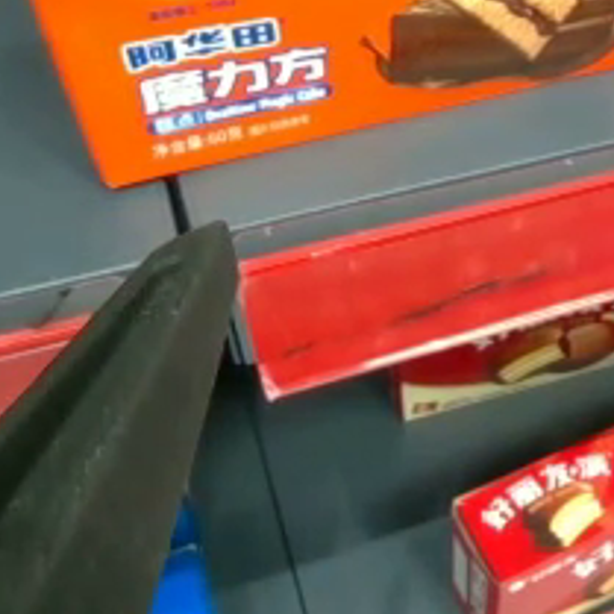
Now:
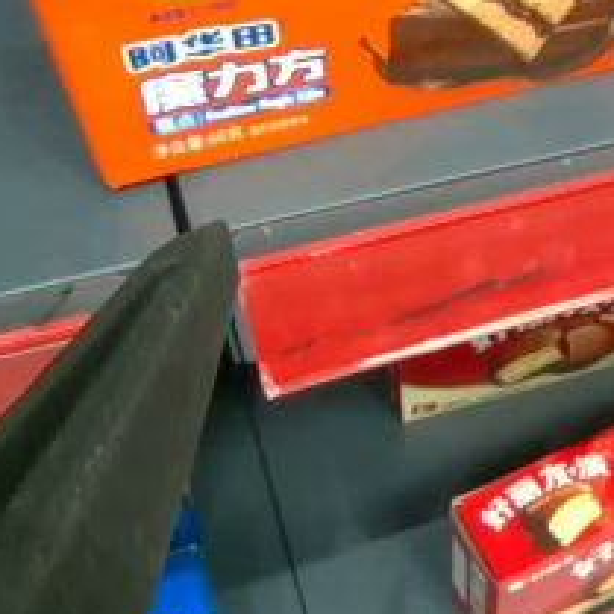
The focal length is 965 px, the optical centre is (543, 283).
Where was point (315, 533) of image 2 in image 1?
[316, 532]
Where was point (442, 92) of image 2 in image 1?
[443, 91]
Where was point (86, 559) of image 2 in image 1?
on the gripper
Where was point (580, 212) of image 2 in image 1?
[582, 213]
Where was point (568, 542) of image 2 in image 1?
[569, 541]
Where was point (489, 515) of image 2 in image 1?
[490, 515]
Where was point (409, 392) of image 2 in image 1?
[410, 391]
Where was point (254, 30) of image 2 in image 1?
[254, 29]
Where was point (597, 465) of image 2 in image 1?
[599, 465]
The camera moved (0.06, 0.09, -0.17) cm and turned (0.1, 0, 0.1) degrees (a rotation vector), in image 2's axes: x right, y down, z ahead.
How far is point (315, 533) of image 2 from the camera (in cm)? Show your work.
Match in image 1: (316, 532)
Lens distortion: small
Without the rotation = (316, 532) rotated by (-0.1, 0, -0.1) degrees = (316, 534)
Disparity in x = 316 - 315 = 1 px, too small to triangulate
Estimated depth ≈ 60.8 cm
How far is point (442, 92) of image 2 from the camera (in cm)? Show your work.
Match in image 1: (443, 91)
Lens distortion: small
Without the rotation = (443, 91) rotated by (-0.1, 0, -0.1) degrees = (443, 93)
Disparity in x = 443 - 442 = 1 px, too small to triangulate
Estimated depth ≈ 27.6 cm
